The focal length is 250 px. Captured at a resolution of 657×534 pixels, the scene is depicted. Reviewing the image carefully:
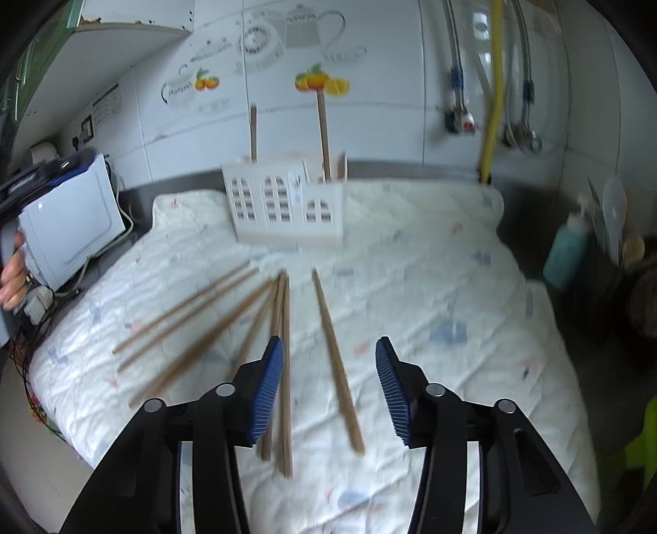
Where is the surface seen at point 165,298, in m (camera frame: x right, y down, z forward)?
(-0.235, 0.027, 0.311)

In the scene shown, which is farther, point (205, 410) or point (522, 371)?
point (522, 371)

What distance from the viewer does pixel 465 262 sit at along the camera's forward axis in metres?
0.345

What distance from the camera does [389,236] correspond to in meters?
0.419

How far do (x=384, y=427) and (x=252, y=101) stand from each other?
54.6cm

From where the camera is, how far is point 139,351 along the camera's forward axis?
23.4cm

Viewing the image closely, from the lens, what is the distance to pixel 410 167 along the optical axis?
420 mm

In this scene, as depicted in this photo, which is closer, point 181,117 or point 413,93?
point 413,93

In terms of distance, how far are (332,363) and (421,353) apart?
8.7 cm

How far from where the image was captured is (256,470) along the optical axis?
14.6 centimetres

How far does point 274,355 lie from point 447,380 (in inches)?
6.86

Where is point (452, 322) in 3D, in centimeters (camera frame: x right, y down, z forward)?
(13.8, 4.8, 25.2)

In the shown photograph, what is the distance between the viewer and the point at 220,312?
0.288 m

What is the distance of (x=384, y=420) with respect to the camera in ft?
0.580

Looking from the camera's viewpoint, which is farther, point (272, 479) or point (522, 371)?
point (522, 371)

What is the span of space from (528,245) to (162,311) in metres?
0.667

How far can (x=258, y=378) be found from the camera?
0.275 ft

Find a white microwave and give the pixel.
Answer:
[70, 222]
